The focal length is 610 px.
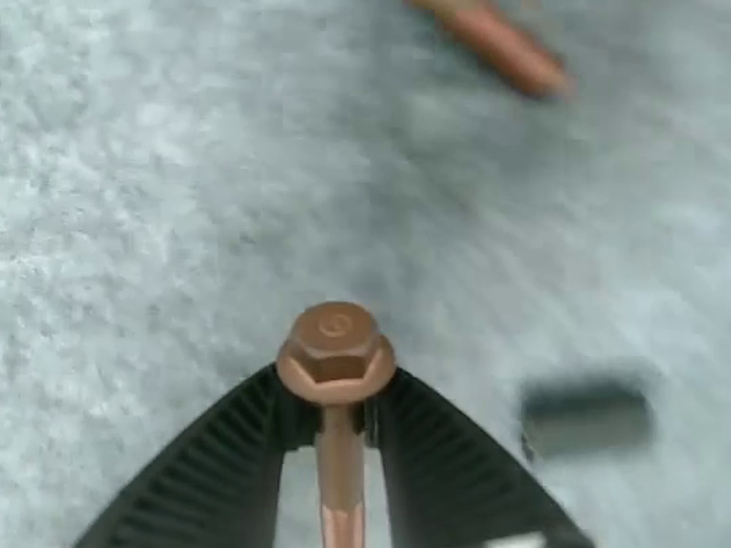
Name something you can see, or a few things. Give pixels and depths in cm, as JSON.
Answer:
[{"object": "bolt", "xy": [333, 348], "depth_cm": 11.2}]

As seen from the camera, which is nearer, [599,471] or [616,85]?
[616,85]

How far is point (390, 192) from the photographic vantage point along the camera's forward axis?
14.9cm

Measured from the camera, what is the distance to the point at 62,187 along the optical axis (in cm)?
14.5

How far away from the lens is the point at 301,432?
4.63 inches

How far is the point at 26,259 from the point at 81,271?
13 millimetres

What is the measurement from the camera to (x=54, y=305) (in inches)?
6.21

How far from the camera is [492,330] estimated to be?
0.546 ft

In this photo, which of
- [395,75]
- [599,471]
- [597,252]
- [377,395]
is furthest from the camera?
[599,471]

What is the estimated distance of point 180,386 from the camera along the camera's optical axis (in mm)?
169

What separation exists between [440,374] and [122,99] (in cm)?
10.7

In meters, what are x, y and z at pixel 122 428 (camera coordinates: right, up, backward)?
(-0.069, -0.044, -0.174)

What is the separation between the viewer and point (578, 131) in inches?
5.68

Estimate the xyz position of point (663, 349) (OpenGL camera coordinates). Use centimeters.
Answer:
(8.3, -2.1, -17.1)

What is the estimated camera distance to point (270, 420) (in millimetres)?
108

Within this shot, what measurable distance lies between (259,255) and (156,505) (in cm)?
7.7

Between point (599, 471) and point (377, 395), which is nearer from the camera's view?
point (377, 395)
